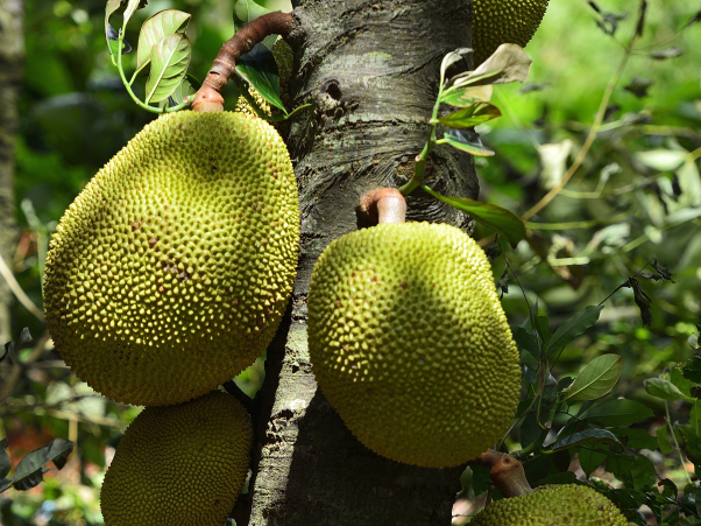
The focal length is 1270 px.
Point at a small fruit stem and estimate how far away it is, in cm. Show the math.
Location: (235, 53)
Opposite edges: (192, 109), (277, 13)
Apparent span = √((277 - 192)² + (109 - 13)²) = 128 px
Physical span ≈ 15.7 cm
Distance = focal length × physical span / apparent span = 1270 × 15.7 / 128 = 155.8 cm
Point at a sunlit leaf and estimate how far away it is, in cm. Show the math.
Location: (488, 216)
Opposite edges: (429, 187), (525, 233)
Apparent span = √((525 - 429)² + (233 - 187)²) = 106 px
Physical span ≈ 12.3 cm
Distance = focal length × physical span / apparent span = 1270 × 12.3 / 106 = 147.4 cm
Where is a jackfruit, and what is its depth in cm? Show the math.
Location: (175, 260)
Opposite edges: (99, 391), (254, 119)
Apparent span = √((254 - 99)² + (391 - 119)²) = 313 px
Physical span ≈ 34.6 cm
Distance = focal length × physical span / apparent span = 1270 × 34.6 / 313 = 140.4 cm
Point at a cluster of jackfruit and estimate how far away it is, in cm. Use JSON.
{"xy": [165, 477], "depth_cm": 146.8}
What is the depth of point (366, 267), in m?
1.316
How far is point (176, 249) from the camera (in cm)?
135.8
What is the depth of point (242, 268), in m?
1.381
